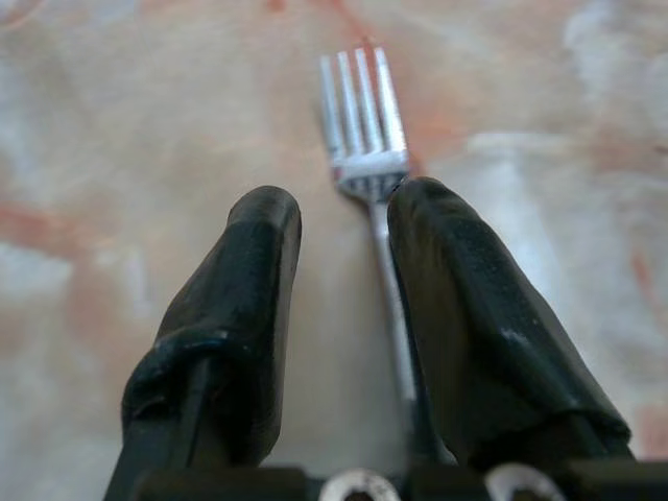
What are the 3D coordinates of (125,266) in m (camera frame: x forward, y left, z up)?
(0.125, 0.061, -0.006)

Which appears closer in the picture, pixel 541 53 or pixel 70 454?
pixel 70 454

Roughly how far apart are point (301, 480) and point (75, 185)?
134 millimetres

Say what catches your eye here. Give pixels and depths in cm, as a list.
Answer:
- fork [362, 120]: 14.1 cm

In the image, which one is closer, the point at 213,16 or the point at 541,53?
the point at 541,53

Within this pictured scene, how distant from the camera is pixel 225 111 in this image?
0.152 metres

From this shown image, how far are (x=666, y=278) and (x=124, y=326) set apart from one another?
144 millimetres

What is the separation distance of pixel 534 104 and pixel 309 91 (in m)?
0.077

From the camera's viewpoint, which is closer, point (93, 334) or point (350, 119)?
point (93, 334)

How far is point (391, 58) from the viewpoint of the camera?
15.6 centimetres

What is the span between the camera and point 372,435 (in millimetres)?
92

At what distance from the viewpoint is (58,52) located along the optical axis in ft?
0.615

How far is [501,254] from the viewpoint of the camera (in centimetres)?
7.2

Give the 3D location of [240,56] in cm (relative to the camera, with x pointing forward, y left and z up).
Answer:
(16.8, 3.6, 7.5)

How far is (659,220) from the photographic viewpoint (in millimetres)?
118

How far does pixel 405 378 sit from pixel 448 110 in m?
0.091

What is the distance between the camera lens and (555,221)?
0.120 meters

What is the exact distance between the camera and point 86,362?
111 millimetres
